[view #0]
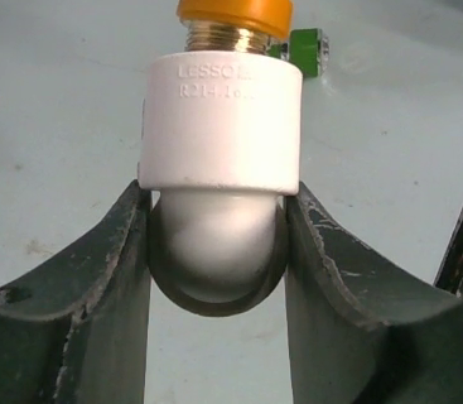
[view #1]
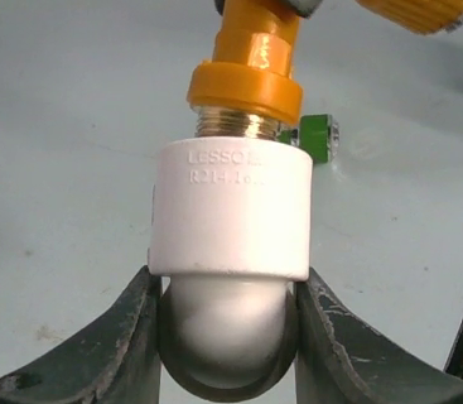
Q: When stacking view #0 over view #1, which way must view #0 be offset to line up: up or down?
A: down
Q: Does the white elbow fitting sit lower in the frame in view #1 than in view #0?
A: yes
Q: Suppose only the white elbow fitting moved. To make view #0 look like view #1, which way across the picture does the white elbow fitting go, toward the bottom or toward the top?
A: toward the bottom
